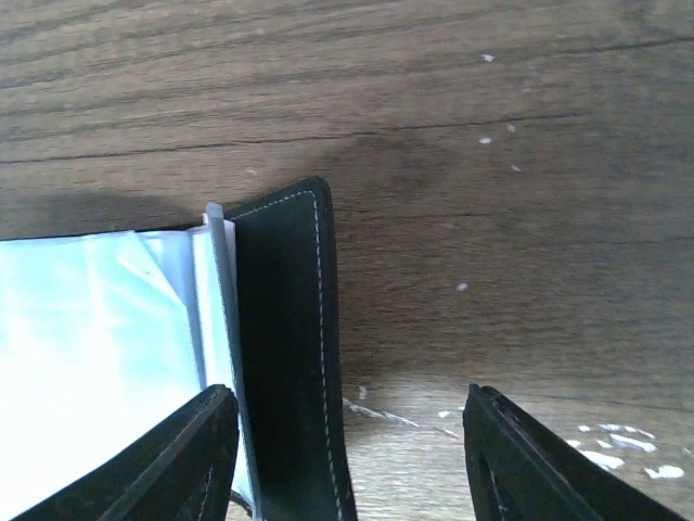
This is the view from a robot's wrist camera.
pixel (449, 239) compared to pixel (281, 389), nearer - Pixel (281, 389)
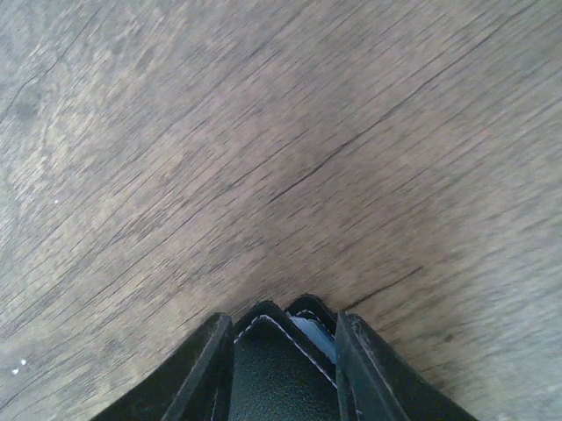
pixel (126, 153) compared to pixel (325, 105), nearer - Pixel (325, 105)
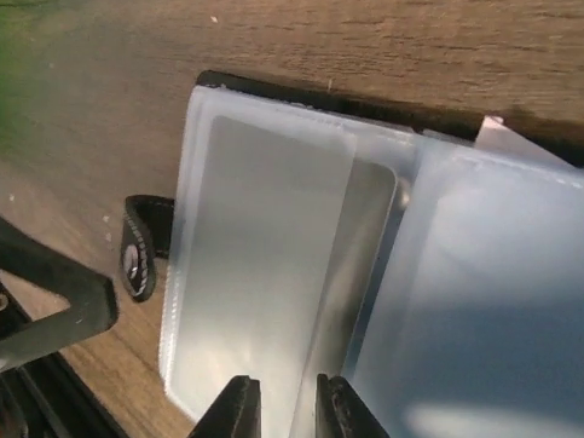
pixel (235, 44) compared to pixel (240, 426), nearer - Pixel (240, 426)
